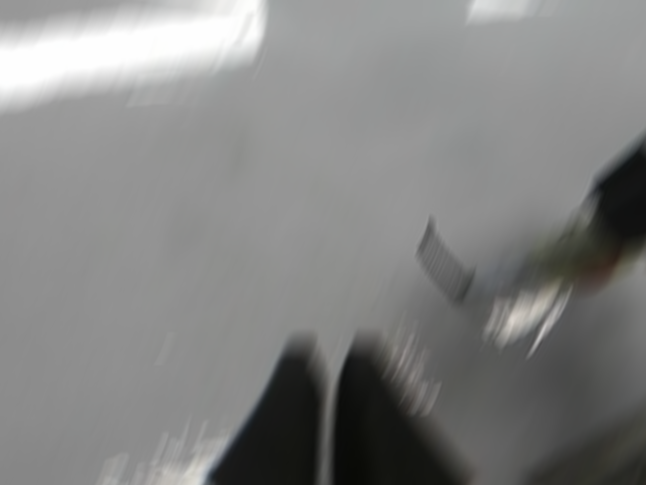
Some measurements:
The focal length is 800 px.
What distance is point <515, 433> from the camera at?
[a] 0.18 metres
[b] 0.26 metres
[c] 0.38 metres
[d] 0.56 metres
c
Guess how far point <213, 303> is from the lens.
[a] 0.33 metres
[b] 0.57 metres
a
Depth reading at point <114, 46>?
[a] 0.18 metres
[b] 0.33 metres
b
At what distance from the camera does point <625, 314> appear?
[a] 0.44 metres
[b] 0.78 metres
a
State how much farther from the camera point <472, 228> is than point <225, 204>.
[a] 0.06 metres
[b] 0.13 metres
a
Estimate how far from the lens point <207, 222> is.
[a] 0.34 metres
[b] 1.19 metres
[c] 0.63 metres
a
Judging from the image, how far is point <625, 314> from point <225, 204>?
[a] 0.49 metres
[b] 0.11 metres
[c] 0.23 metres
c
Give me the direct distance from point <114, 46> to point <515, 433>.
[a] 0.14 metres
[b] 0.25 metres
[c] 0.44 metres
b
